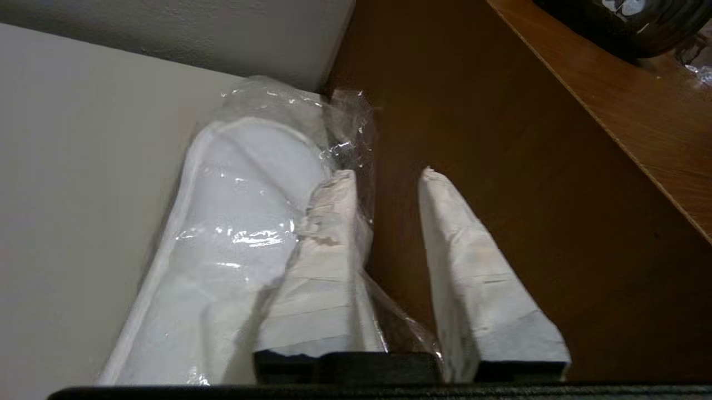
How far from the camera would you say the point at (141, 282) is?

Depth: 0.185 m.

